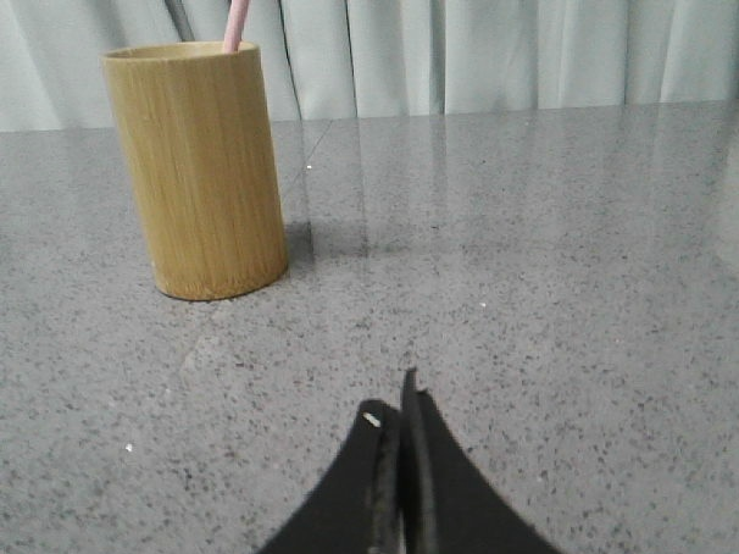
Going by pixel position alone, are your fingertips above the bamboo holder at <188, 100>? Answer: no
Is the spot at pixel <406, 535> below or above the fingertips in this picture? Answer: below
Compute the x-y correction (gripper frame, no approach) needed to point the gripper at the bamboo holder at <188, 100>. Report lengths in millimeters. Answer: 101mm to the left, 49mm up
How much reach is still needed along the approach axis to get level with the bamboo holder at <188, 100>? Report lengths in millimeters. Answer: around 208mm
